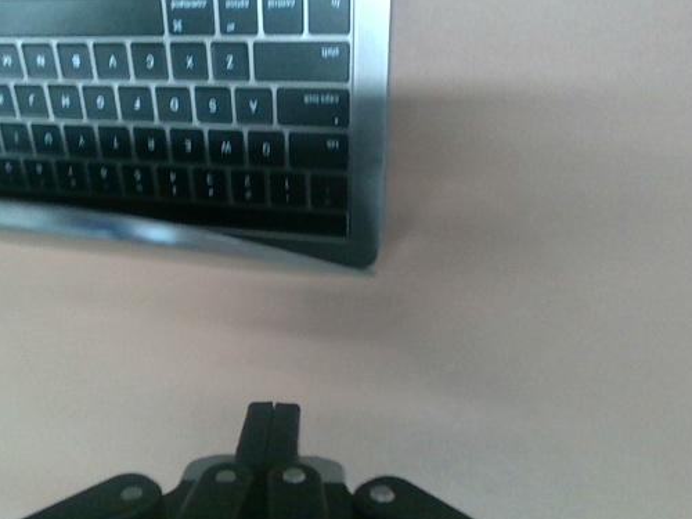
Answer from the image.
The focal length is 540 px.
the depth at the point at (635, 126), in mm? Leave out the unit.
215
How far is the point at (635, 126) located from the point at (40, 421), in mm? Leave out the unit.
386
How long would a straight line from the point at (278, 140) to the point at (80, 219) be, in mm? Leave out the unit.
119
